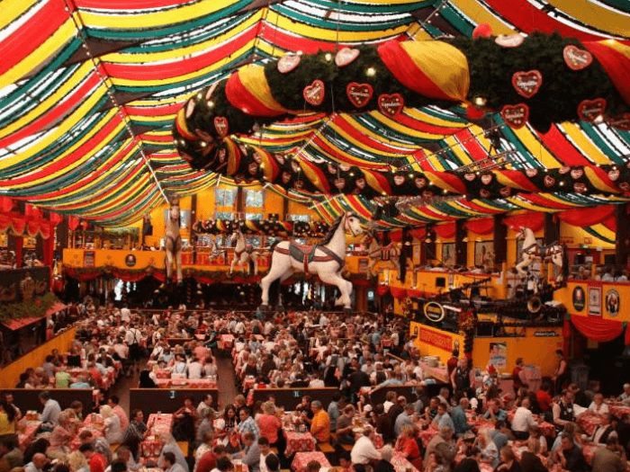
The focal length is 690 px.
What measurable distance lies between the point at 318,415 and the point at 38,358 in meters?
7.22

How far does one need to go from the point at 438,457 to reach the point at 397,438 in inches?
70.1

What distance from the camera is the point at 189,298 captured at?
29.2 metres

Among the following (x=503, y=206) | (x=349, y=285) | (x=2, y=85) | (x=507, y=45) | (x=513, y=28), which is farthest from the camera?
(x=503, y=206)

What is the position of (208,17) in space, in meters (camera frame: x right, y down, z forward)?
(-1.13, -2.31, 7.25)

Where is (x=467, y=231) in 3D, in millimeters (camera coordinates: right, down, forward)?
(5410, -160, 24328)

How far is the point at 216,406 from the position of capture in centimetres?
967

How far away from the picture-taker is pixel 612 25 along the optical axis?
735 centimetres

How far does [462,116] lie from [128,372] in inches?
337

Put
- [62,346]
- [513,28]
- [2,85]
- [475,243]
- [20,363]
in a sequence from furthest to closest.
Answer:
[475,243] > [62,346] > [20,363] > [513,28] > [2,85]

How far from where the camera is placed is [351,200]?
960 inches

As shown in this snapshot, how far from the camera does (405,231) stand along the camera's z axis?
29703 mm

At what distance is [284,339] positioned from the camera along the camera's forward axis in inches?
573

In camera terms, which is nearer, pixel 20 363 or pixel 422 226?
pixel 20 363

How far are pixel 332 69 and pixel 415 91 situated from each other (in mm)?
508

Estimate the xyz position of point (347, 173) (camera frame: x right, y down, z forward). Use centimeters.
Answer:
(32, -61, 675)

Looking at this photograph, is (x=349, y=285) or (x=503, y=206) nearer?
(x=349, y=285)

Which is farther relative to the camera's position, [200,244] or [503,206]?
[200,244]

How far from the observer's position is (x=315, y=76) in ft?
13.3

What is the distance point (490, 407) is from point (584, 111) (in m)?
5.55

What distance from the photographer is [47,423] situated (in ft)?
26.0

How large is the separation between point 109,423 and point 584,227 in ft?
45.6

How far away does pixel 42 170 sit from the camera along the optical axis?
475 inches
